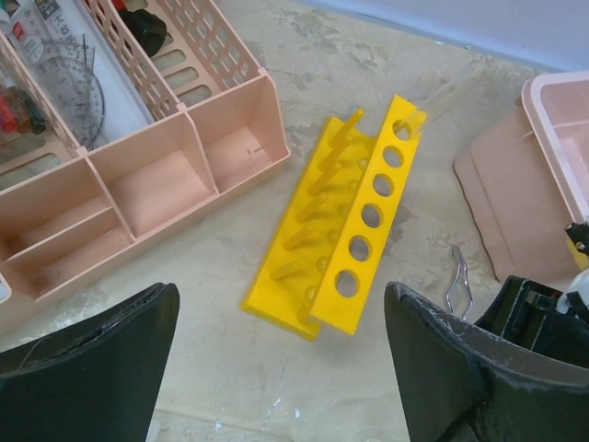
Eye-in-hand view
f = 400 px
Is the peach slotted organizer at 84,226 right of the gripper or left of it?
1: left
2: right
Answer: 1
Robot, how far forward along the tool axis is the peach slotted organizer at 84,226 from your fingertips?
1: 11.5 cm
2: 2.7 cm
3: 24.0 cm
4: 5.5 cm
Answer: 1
